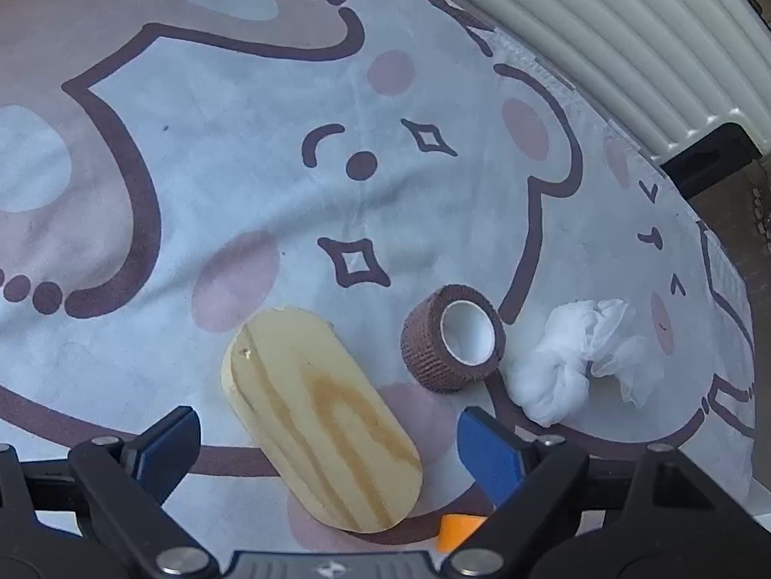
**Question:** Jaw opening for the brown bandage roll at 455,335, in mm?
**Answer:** 48 mm

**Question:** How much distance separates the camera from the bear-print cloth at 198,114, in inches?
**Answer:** 9 in

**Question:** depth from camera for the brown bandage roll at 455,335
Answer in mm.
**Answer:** 216 mm

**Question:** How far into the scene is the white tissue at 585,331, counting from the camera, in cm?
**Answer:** 23 cm

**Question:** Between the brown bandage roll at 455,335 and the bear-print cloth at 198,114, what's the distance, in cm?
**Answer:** 16 cm

